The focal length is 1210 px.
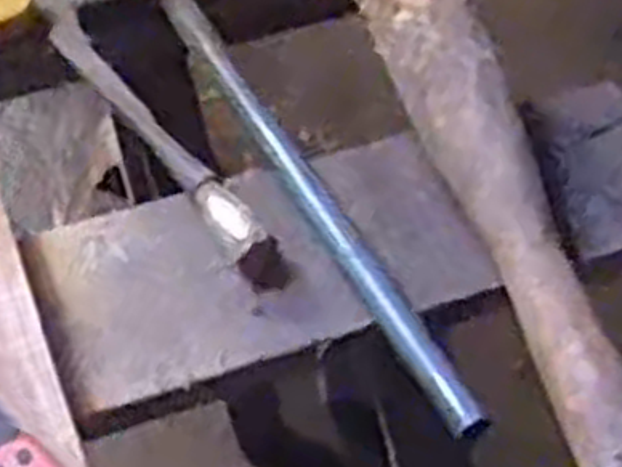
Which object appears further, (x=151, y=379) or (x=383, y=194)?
(x=383, y=194)

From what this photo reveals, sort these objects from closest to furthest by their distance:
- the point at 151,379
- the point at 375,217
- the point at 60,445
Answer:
the point at 60,445 < the point at 151,379 < the point at 375,217

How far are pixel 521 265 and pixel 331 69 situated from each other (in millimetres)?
766

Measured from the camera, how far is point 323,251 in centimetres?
69.3

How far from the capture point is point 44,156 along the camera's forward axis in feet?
4.63

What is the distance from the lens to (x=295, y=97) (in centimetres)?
142.2

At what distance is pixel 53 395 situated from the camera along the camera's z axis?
609 mm

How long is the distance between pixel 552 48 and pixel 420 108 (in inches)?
36.07

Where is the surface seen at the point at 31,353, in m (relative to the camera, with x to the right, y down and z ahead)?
(-0.146, 0.063, 0.623)

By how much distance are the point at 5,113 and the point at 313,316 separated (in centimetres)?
86.9

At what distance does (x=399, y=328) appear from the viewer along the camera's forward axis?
65.5cm

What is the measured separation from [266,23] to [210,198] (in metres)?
0.21

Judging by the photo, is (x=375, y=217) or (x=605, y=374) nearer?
(x=605, y=374)

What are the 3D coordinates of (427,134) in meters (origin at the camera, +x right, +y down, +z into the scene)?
(0.069, -0.059, 0.731)

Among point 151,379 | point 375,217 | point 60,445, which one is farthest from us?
point 375,217

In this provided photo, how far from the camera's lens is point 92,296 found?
26.76 inches

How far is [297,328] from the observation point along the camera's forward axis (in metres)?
0.67

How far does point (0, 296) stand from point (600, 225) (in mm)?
359

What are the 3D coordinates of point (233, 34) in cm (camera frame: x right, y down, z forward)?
(-5.6, -14.4, 87.8)

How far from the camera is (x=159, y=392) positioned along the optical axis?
65.0cm

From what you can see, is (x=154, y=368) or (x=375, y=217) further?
(x=375, y=217)

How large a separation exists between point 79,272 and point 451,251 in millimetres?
218

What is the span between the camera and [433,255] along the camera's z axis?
2.357ft
